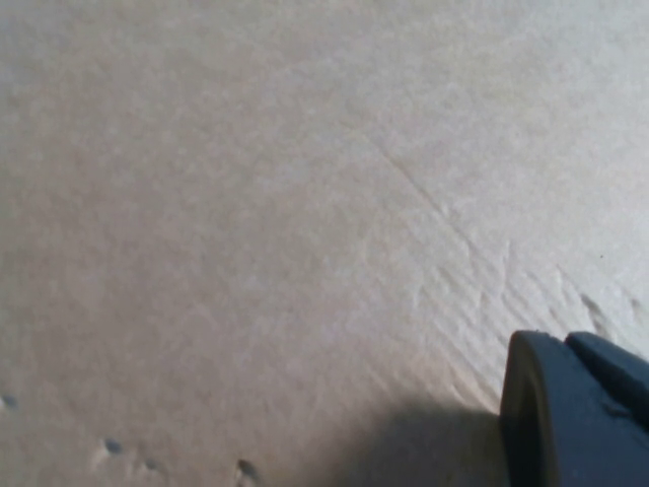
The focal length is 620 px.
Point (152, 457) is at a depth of 0.106 meters.
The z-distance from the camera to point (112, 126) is 0.138 meters.
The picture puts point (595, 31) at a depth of 0.206 meters.
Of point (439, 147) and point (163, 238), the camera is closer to point (163, 238).
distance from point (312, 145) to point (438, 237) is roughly 0.037 meters
